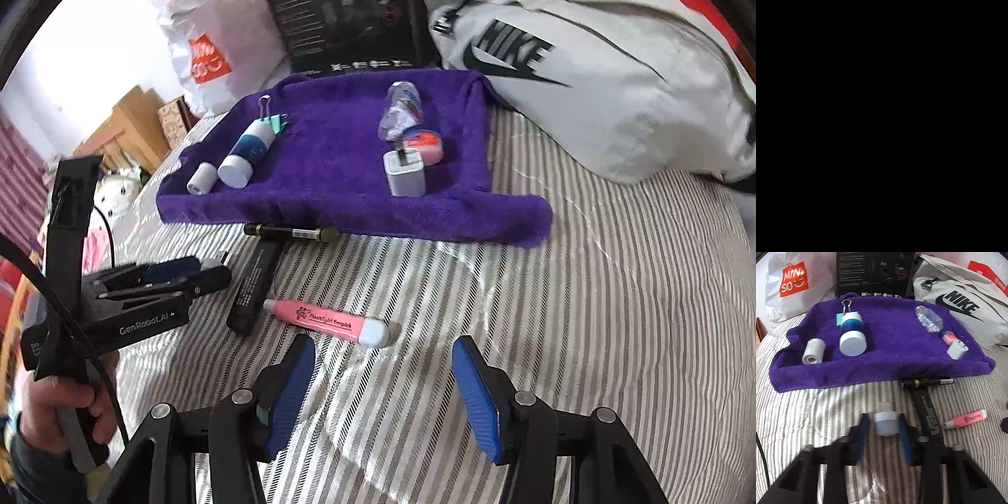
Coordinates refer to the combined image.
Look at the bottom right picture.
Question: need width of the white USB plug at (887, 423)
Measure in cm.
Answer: 2.4 centimetres

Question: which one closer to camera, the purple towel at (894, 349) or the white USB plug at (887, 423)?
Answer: The white USB plug

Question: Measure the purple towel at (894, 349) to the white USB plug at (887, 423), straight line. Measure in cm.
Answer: 11.6 centimetres

